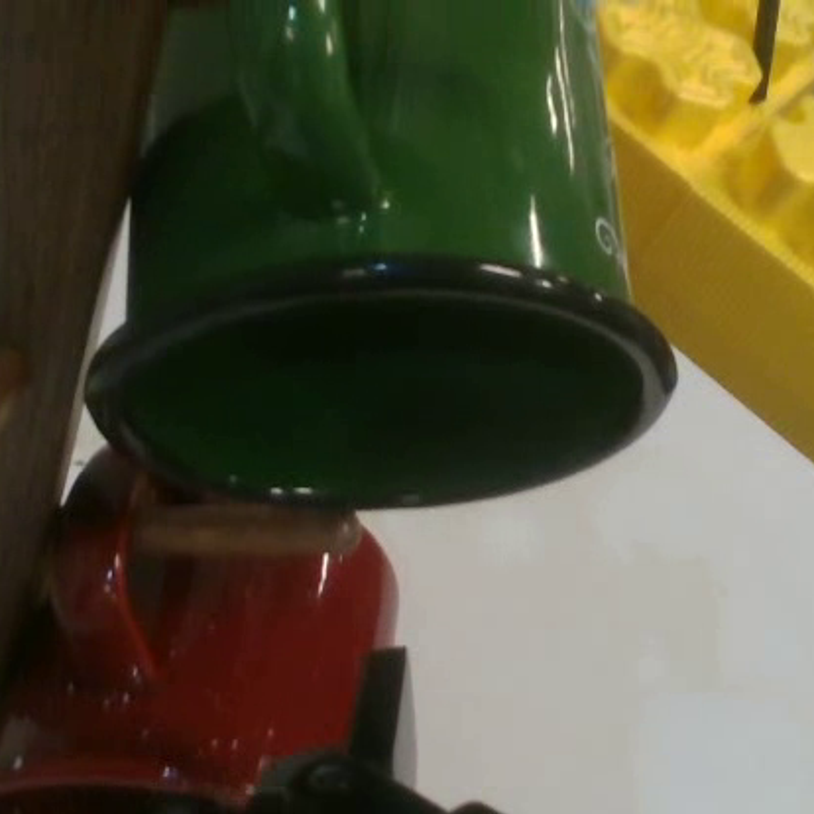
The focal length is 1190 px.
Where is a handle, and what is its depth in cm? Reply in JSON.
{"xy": [290, 59], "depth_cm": 14.3}
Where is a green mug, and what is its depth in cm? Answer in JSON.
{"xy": [382, 319], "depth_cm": 21.6}
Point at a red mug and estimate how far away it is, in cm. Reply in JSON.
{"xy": [168, 693], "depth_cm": 23.8}
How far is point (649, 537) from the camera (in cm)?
49.1
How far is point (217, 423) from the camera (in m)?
0.204
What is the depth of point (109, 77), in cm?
14.6
